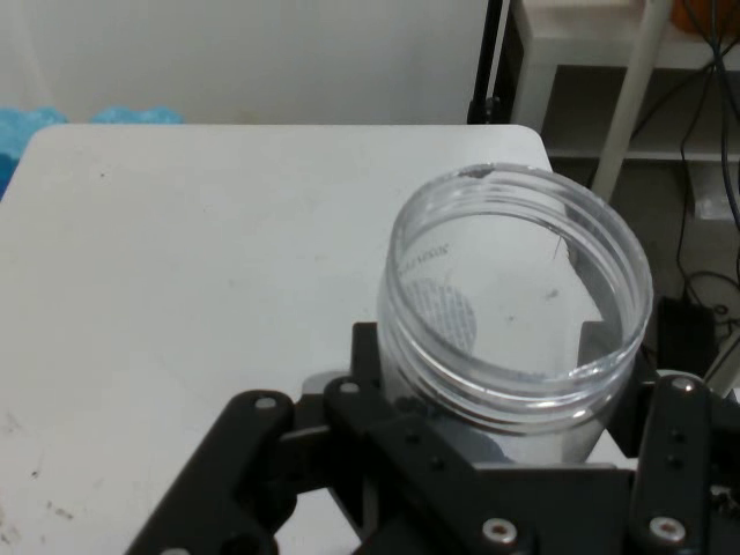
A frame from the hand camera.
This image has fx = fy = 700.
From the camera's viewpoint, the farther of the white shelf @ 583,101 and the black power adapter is the white shelf.
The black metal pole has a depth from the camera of 40 in.
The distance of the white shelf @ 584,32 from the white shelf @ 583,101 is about 11 in.
